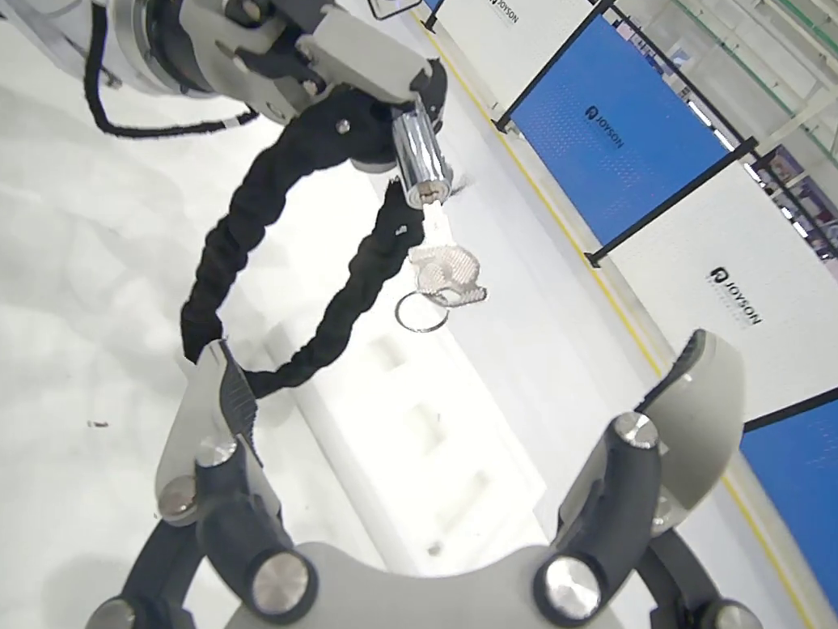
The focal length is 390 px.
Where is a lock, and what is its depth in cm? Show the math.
Pixel: (421, 152)
Opposite edges: (408, 109), (434, 202)
Size in the image = √((434 - 408)² + (202 - 109)²) = 97 px
Physical size ≈ 4.1 cm
Depth = focal length × physical size / size in the image = 390 × 4.1 / 97 = 16.5 cm
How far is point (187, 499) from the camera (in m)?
0.08
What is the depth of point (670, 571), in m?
0.07
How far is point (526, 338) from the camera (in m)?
1.78
